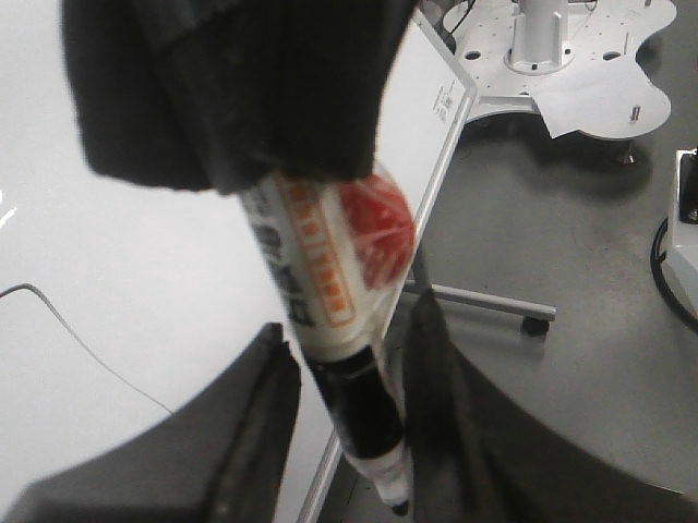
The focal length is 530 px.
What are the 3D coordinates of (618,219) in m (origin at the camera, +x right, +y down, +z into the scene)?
(0.749, -0.050, 1.501)

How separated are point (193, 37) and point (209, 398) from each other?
5.6cm

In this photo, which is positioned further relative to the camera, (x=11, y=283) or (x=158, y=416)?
(x=158, y=416)

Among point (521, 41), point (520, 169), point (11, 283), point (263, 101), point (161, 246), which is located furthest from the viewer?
point (521, 41)

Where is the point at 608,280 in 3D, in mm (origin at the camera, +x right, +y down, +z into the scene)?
(658, 110, 1374)

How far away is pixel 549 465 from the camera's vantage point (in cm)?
7.3

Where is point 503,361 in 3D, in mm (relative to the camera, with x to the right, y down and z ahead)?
(364, 294, 1274)

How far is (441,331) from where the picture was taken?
4.31 inches

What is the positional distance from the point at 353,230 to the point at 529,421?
0.04m

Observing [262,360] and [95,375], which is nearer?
[262,360]

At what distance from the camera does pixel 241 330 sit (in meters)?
0.42

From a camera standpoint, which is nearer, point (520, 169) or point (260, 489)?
point (260, 489)

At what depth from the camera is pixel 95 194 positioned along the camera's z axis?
37.3 cm

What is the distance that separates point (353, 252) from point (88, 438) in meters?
0.33

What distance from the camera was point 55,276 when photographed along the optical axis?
34.9cm

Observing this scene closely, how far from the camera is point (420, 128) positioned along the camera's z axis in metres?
0.67

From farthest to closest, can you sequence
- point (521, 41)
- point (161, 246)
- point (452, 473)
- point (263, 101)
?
point (521, 41) → point (161, 246) → point (452, 473) → point (263, 101)

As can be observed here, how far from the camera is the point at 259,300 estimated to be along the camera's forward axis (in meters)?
0.43

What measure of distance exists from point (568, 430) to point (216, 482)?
1.24 metres

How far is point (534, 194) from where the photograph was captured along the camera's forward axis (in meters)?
1.63

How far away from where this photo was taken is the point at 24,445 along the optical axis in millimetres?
320

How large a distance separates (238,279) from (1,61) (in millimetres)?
216

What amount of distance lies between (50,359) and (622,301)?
1.31 metres
